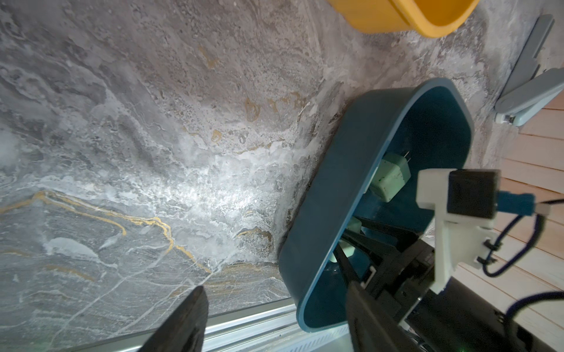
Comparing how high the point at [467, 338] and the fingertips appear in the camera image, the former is lower.
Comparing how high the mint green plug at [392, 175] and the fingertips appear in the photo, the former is higher.
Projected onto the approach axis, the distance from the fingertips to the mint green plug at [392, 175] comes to 14cm.
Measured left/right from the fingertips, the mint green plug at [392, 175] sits 13cm to the right.
